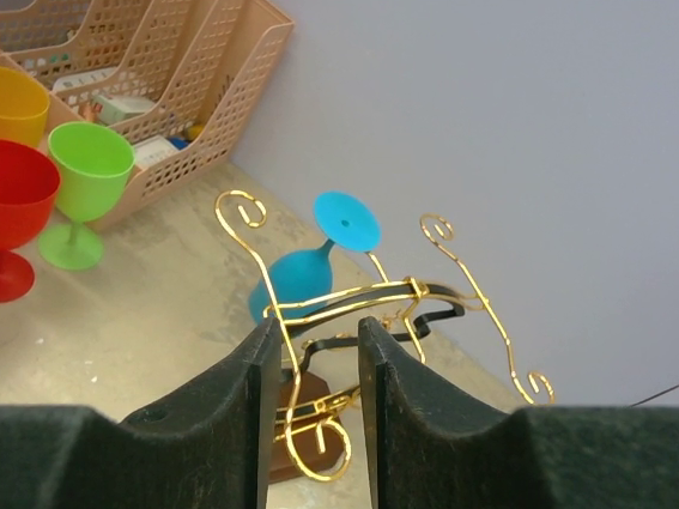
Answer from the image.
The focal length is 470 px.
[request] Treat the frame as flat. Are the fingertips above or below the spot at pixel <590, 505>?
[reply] above
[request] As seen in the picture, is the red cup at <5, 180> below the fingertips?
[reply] no
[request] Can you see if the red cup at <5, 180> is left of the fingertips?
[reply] yes
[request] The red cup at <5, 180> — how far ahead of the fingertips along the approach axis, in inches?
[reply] 10.9
